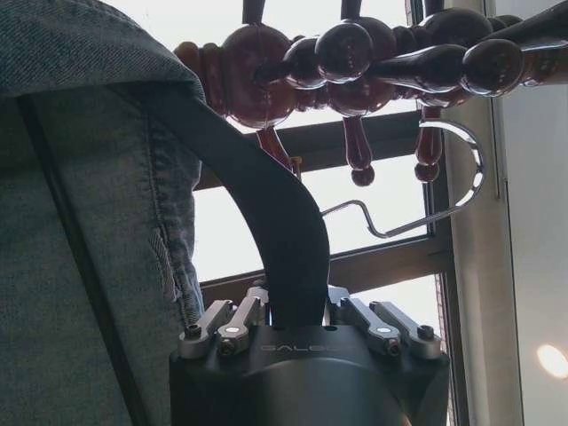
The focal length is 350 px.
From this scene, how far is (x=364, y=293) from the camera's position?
56.51 inches

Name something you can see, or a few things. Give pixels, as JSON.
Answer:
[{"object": "wooden coat stand", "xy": [346, 54]}, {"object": "blue denim", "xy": [81, 221]}, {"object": "silver hook", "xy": [461, 205]}]

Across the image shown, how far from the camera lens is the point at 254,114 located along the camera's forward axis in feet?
0.953

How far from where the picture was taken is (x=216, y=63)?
276 millimetres

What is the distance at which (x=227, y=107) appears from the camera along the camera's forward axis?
28.8 centimetres

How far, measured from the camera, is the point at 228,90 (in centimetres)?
28.2
